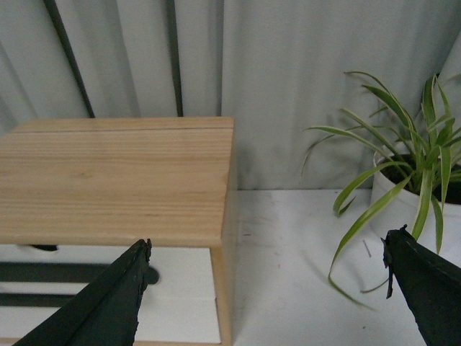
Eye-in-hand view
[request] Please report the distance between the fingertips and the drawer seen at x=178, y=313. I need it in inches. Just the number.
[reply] 10.2
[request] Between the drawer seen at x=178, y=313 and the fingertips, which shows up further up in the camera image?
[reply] the fingertips
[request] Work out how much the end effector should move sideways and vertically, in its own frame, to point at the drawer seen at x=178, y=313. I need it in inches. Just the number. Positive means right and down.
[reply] -2.6, +8.6
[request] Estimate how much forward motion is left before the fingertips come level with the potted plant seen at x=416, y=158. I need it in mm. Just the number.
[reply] 324
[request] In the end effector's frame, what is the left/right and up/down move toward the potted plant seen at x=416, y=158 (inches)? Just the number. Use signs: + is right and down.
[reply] +11.1, +5.1
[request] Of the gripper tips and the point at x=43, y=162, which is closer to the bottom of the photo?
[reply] the gripper tips
